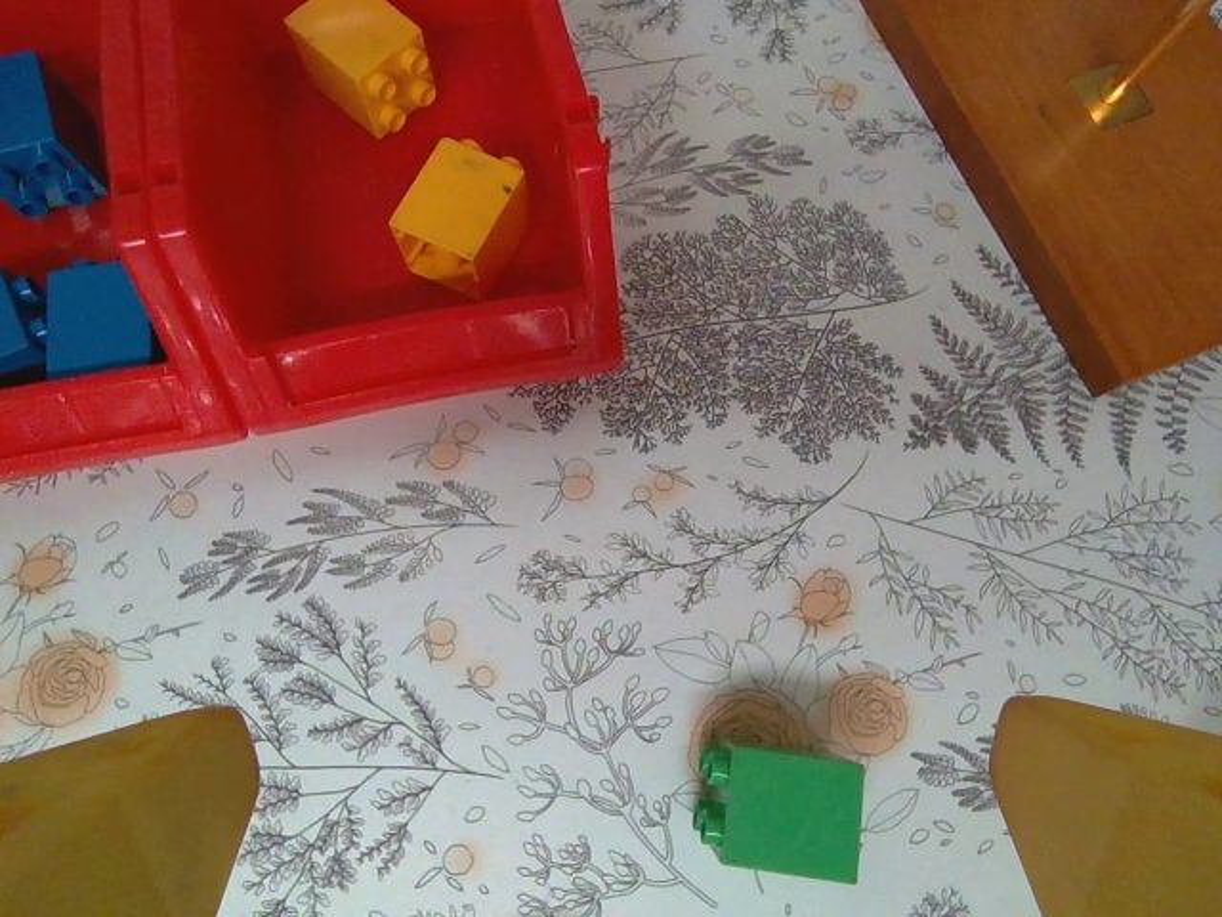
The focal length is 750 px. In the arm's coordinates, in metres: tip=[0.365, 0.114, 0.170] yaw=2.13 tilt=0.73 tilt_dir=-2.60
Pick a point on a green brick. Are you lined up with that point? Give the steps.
Green brick: pixel (778, 812)
Spot straight below the gripper: (612, 707)
Error right in the image ≈ 0.045 m
Error up in the image ≈ -0.028 m
Image right, in the arm's axes = (cos(yaw), sin(yaw)) = (cos(2.13), sin(2.13)) = (-0.531, 0.848)
Image up, in the arm's axes = (-sin(yaw), cos(yaw)) = (-0.848, -0.531)
Move = error right * image right + error up * image up = 0.045 * (-0.531, 0.848) + (-0.028) * (-0.848, -0.531) = (0.000, 0.053) m
New position = tip + move = (0.365, 0.114) + (0.000, 0.053) = (0.365, 0.167) m
Distance to move = sqrt(0.000^2 + 0.053^2) = 0.053 m
Lined up (within 0.02 m)? 0.053 >= 0.02, so no
